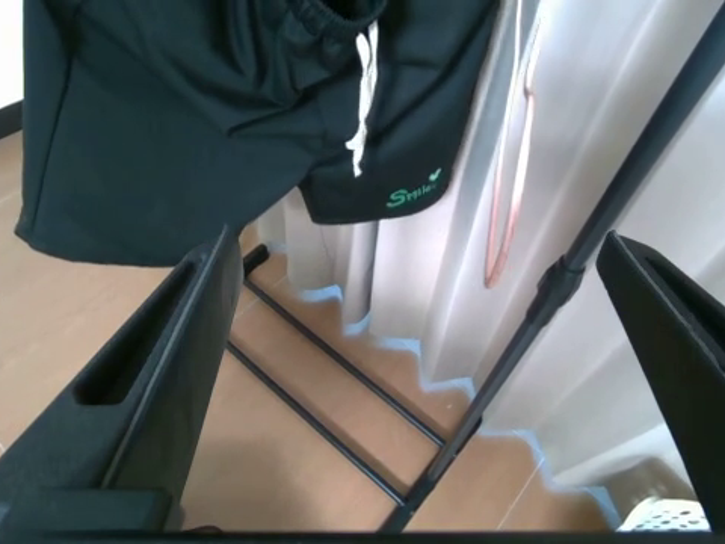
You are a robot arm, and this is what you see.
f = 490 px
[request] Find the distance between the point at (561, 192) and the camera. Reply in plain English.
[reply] Its depth is about 67 cm.
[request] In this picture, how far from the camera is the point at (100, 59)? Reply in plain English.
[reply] I'd say 52 cm.
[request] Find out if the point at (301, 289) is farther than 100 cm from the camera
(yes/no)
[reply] Yes
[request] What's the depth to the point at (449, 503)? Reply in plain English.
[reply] That's 110 cm.
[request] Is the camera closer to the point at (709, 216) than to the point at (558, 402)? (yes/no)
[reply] Yes
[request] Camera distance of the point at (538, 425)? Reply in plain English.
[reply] About 114 cm from the camera.
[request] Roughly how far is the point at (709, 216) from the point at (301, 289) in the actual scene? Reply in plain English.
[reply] Just about 102 cm.
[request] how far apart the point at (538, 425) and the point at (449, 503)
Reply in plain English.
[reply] Close to 28 cm.
